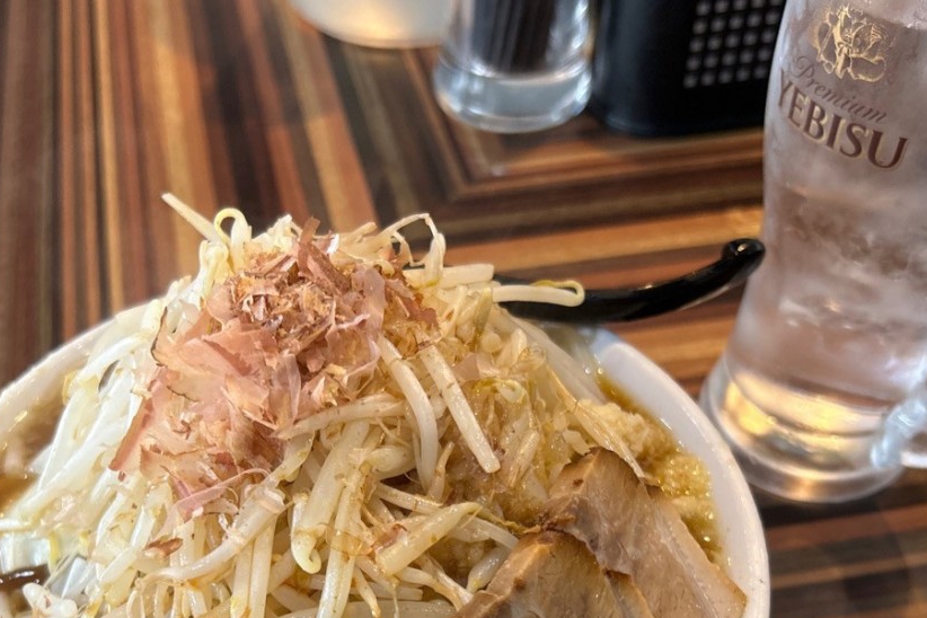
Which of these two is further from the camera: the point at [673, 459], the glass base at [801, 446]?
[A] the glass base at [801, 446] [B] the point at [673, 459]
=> [A]
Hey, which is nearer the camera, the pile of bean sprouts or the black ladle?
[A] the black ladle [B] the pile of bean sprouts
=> [B]
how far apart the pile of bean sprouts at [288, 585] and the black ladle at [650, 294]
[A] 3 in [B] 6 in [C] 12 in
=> [B]
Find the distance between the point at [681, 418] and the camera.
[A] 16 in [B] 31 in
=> [A]
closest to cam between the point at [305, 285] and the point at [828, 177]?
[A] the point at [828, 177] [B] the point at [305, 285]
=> [B]
